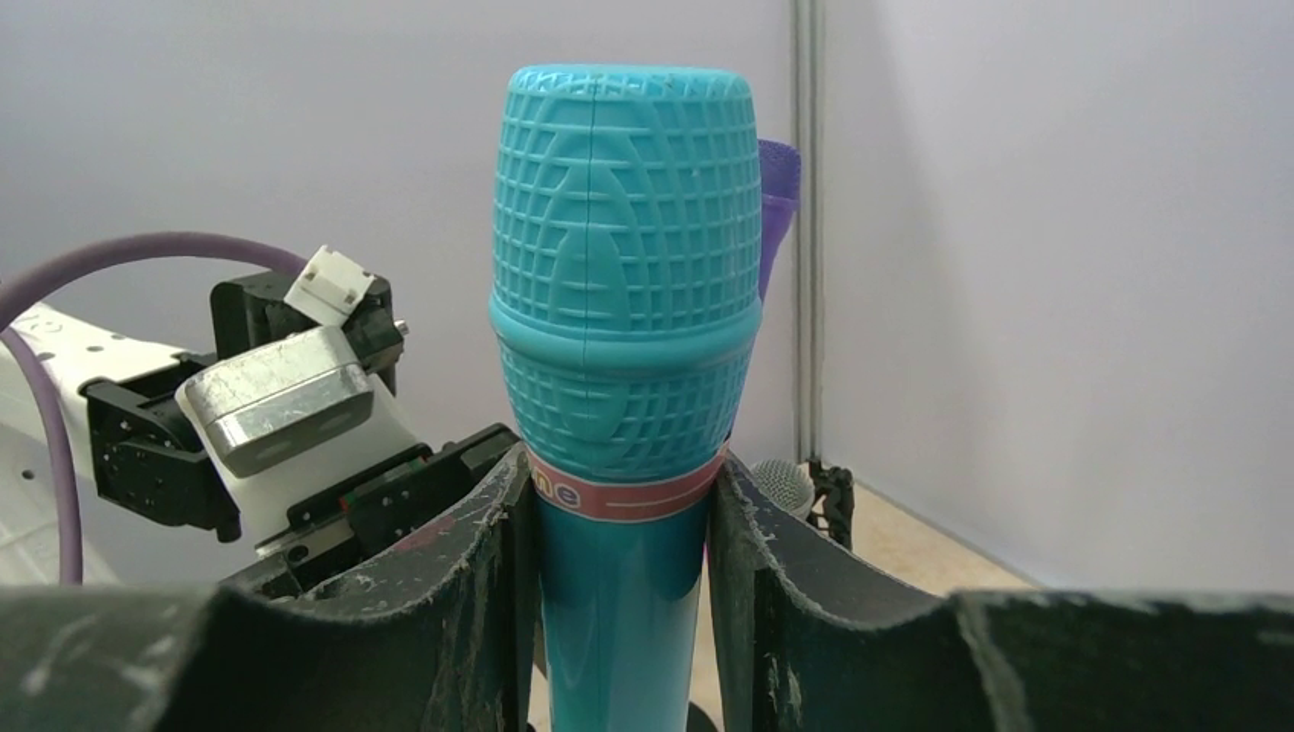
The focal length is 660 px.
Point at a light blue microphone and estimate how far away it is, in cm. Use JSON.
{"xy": [626, 182], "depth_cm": 8.8}
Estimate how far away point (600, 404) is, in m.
0.100
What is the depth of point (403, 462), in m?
0.221
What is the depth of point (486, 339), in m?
0.773
